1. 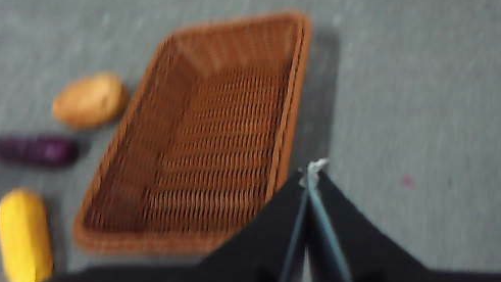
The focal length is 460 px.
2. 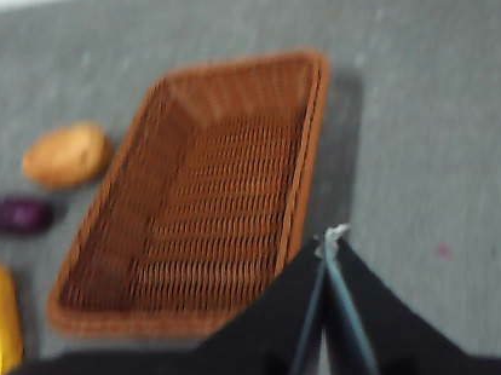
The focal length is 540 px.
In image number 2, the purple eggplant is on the left.
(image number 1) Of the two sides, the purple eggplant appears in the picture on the left.
